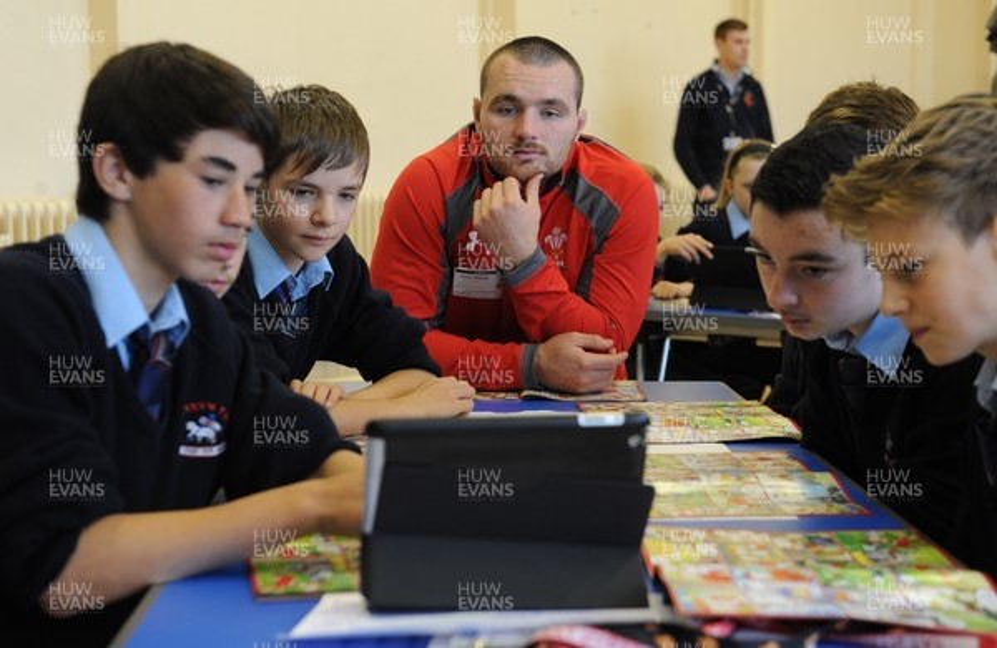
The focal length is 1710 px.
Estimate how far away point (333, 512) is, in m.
1.702
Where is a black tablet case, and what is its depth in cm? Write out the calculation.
Position in the image: (517, 530)
Edges: (371, 524), (650, 504)
Size in pixels = √((650 - 371)² + (524 - 504)²) = 280 px
Actual size ≈ 26.0 cm
Distance from the camera = focal length × actual size / size in pixels = 1710 × 26.0 / 280 = 158.8 cm
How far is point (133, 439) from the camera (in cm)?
173.5
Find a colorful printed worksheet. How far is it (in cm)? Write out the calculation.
Position in the image: (818, 579)
Edges: (648, 562), (994, 595)
Size in pixels = √((994 - 648)² + (595 - 562)²) = 348 px
Actual size ≈ 32.9 cm
Distance from the camera = focal length × actual size / size in pixels = 1710 × 32.9 / 348 = 161.7 cm
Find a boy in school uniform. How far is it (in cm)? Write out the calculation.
Position in the image: (853, 341)
Edges: (776, 148), (939, 540)
Size in pixels = √((939 - 776)² + (540 - 148)²) = 425 px
Actual size ≈ 49.8 cm
Distance from the camera = focal length × actual size / size in pixels = 1710 × 49.8 / 425 = 200.4 cm
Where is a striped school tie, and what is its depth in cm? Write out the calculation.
Position in the image: (150, 368)
Edges: (147, 324), (155, 419)
Size in pixels = √((155 - 147)² + (419 - 324)²) = 95 px
Actual size ≈ 9.9 cm
Distance from the camera = focal length × actual size / size in pixels = 1710 × 9.9 / 95 = 178.2 cm
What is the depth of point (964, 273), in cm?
168.7
